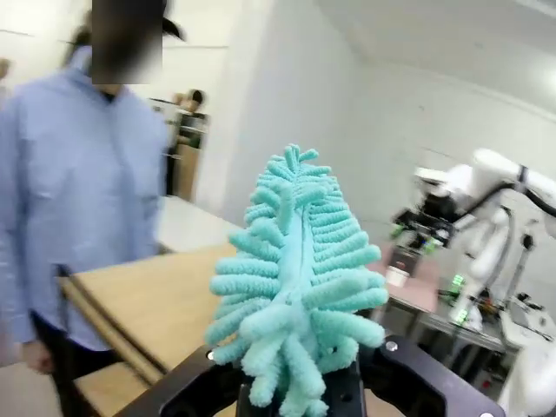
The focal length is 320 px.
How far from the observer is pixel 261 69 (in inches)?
75.73

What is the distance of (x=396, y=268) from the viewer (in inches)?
74.87

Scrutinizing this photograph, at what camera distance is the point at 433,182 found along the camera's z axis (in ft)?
2.255

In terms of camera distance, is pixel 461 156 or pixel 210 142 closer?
pixel 210 142

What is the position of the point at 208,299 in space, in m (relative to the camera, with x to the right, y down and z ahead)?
(-0.086, 0.106, 0.372)

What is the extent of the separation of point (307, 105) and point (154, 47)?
2242 millimetres

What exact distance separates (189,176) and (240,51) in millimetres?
942

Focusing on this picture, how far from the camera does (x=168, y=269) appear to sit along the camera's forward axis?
412 millimetres

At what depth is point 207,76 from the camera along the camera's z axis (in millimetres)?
4019

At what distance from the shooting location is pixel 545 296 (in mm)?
2394

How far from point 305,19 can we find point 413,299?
213.4cm

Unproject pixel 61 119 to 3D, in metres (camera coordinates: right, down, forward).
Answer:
(-0.421, -0.182, 0.491)

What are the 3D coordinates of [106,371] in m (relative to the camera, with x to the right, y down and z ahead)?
(-0.265, 0.244, 0.393)

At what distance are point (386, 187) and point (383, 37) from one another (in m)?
1.571

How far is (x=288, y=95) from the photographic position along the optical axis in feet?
7.581

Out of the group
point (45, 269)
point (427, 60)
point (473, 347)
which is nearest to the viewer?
point (45, 269)

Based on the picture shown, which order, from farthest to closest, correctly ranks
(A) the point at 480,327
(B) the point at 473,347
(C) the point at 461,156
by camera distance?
(C) the point at 461,156
(B) the point at 473,347
(A) the point at 480,327

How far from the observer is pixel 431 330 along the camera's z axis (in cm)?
205.4

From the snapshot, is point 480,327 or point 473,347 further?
point 473,347

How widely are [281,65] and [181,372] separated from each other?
230.7 cm

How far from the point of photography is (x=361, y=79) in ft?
10.762

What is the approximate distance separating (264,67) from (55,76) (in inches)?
64.78

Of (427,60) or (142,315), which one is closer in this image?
(142,315)
